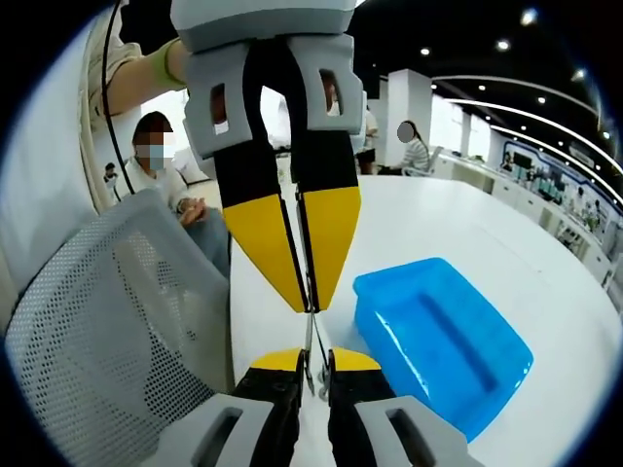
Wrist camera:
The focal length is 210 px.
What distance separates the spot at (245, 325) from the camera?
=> 195 mm
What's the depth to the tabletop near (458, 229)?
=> 394 mm
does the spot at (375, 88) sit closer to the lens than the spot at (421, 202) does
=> no
